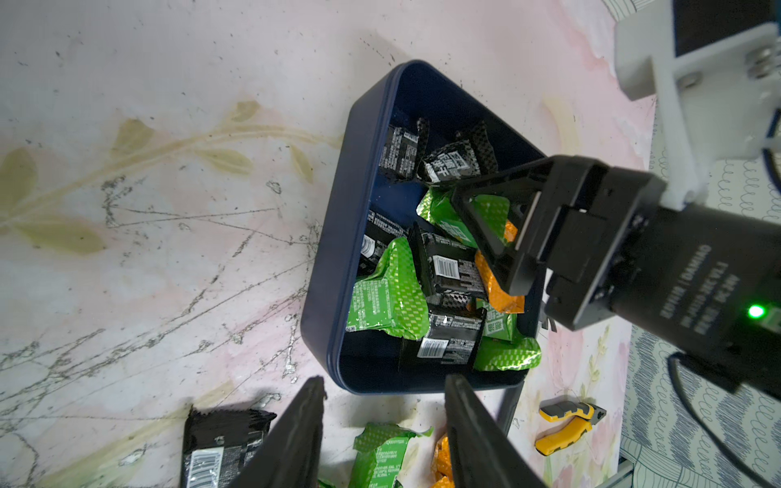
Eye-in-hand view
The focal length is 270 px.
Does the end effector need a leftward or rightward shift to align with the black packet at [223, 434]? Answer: Left, judging by the image.
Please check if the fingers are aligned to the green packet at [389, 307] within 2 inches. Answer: yes
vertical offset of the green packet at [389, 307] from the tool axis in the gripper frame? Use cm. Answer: Move 4 centimeters down.
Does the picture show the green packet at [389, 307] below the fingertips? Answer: No.
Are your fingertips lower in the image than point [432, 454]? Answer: No.
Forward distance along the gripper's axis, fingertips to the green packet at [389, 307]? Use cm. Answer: 8 centimeters.
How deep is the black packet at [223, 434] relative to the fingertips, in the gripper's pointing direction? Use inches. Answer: About 1 inch.
